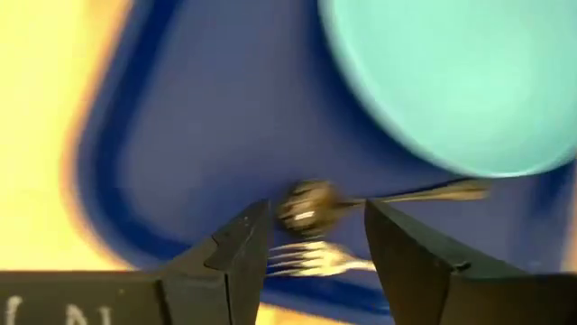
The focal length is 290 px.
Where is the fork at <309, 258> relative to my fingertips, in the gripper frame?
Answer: Right 0.2 centimetres, down 6.9 centimetres and forward 6.5 centimetres
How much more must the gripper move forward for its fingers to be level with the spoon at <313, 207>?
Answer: 7.1 centimetres
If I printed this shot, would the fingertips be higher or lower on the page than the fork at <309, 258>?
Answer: Higher
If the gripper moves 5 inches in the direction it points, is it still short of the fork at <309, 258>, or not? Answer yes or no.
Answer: No
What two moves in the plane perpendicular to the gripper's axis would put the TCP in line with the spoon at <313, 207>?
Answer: Right 0.4 centimetres and down 3.4 centimetres
